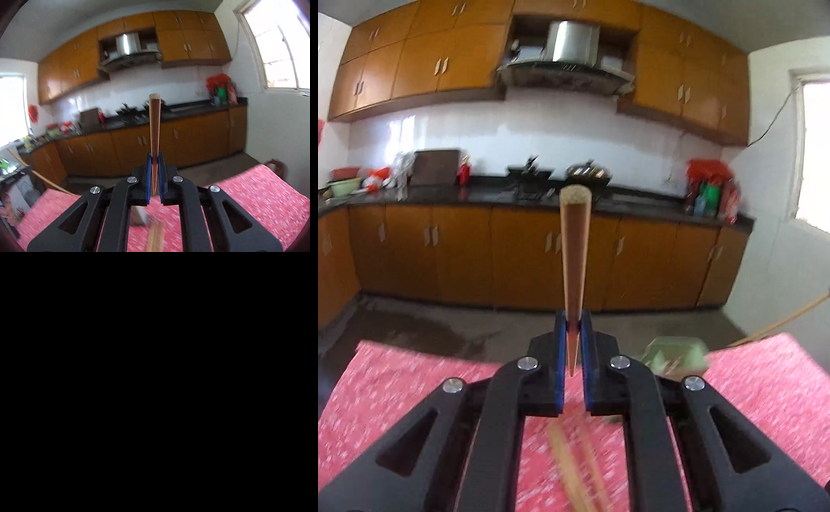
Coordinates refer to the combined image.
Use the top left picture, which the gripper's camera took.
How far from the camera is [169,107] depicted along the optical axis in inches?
76.55

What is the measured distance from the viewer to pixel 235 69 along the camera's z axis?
142.3cm

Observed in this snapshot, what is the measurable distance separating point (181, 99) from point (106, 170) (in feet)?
5.400

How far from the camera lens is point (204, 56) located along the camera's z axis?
143.0 cm

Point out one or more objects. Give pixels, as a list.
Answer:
- window [281,48]

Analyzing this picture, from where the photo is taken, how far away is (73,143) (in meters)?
1.489

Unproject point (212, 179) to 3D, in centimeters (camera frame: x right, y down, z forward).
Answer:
(70.4, 64.5, 123.3)

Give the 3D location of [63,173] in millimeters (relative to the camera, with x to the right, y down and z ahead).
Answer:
(-1622, 843, 1556)

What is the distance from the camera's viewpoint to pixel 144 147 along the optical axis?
1489mm

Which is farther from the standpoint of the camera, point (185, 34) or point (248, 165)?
point (185, 34)

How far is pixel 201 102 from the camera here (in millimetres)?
1913

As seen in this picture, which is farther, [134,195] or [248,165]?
[248,165]

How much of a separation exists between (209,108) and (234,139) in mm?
604

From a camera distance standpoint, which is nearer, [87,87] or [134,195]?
[134,195]

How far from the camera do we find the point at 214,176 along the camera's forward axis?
126.6 cm

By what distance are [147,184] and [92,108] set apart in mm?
2178

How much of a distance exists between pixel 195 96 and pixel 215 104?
1.240 feet

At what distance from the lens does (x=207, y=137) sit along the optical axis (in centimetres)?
146.2
